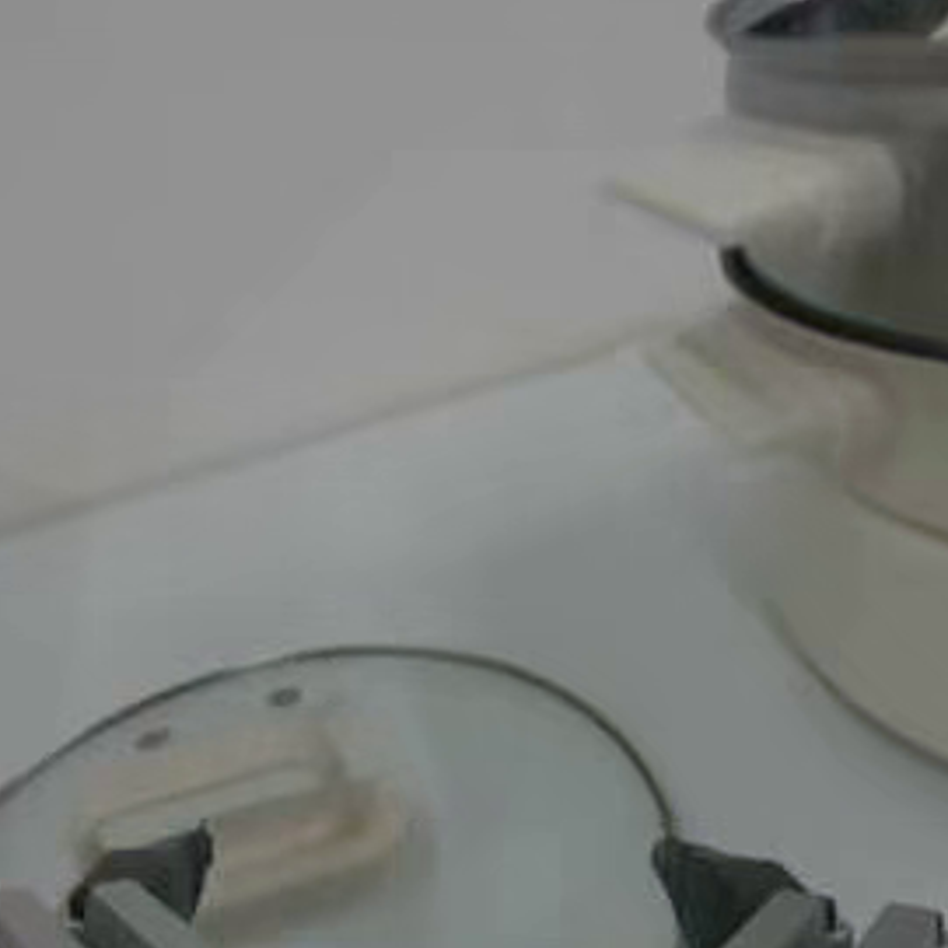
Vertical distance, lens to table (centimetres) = 28.7
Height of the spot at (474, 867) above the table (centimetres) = 0.0
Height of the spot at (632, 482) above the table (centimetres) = 0.0
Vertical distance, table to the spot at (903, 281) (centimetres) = 16.8
